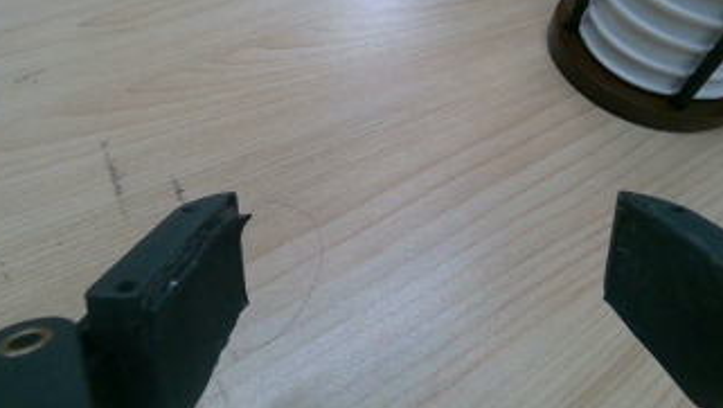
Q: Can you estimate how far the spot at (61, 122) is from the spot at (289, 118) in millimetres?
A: 97
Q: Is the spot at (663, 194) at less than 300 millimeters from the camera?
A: Yep
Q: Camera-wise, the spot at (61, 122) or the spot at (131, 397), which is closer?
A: spot at (131, 397)
